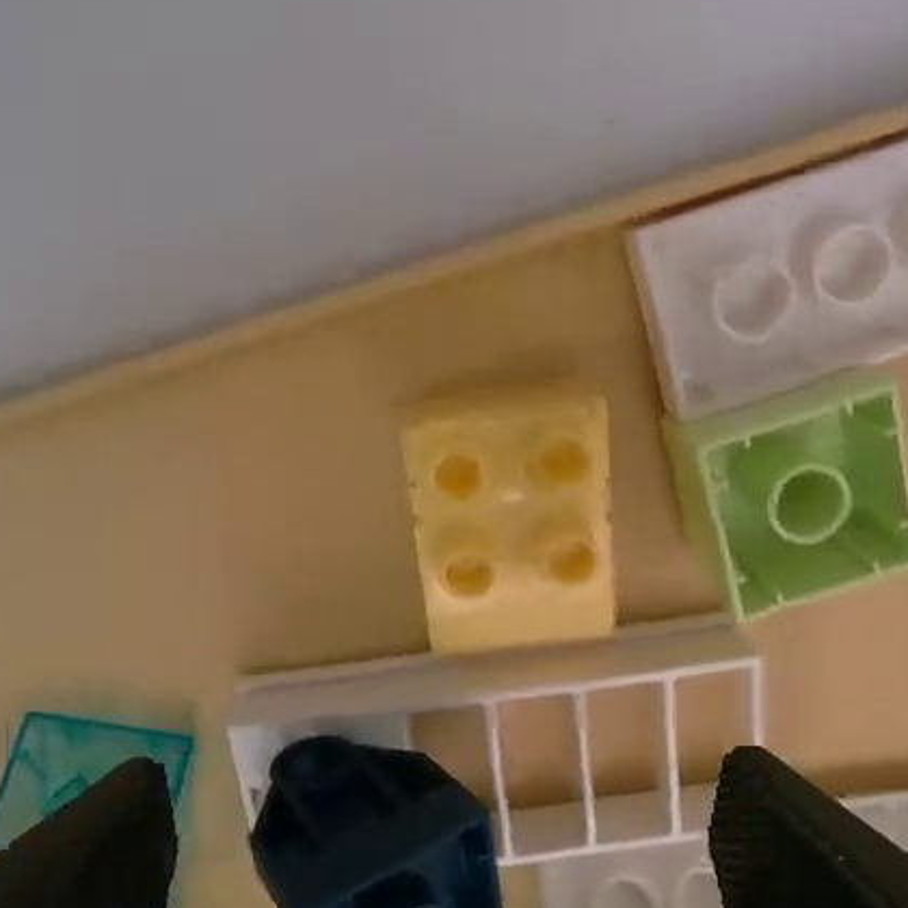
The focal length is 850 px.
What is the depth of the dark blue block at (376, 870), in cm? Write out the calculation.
Physical span ≈ 3.7 cm
Endpoints: (258, 870), (496, 870)
Span in pixels = 496 - 258 = 238 px
Distance from the camera = focal length · physical span / span in pixels = 850 · 3.7 / 238 = 13.2 cm
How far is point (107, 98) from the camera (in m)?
0.135
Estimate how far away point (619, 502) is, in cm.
15.9
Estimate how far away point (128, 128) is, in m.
0.137
